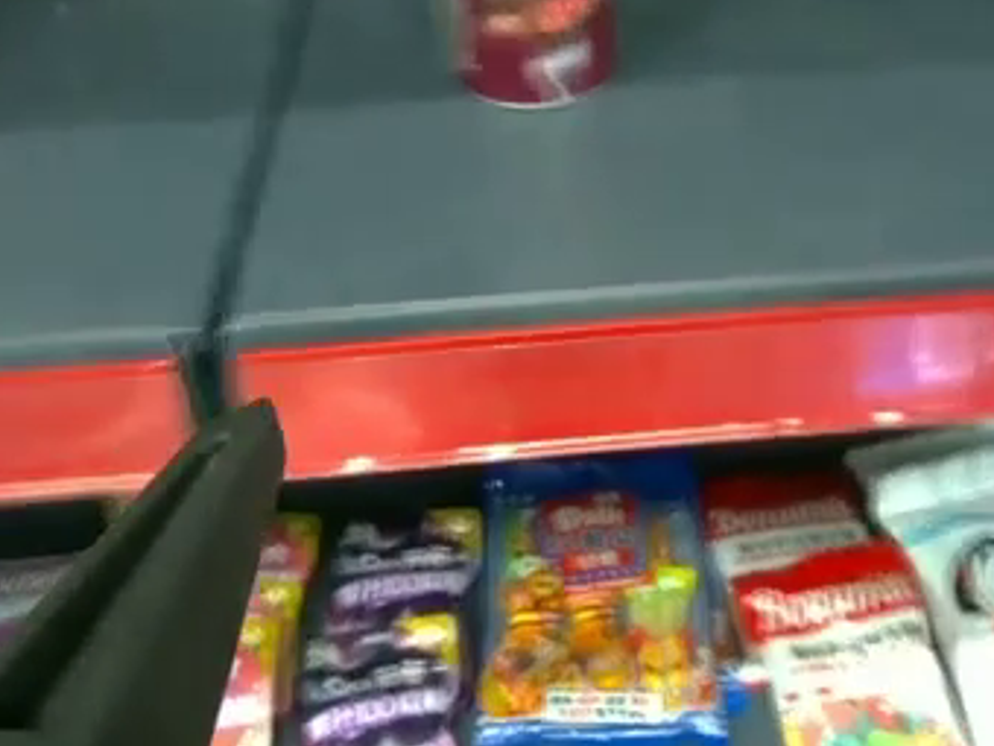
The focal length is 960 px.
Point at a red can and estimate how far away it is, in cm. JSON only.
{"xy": [565, 51], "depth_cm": 35.2}
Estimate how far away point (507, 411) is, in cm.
28.7
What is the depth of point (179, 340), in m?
0.277
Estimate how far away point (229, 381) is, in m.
0.281
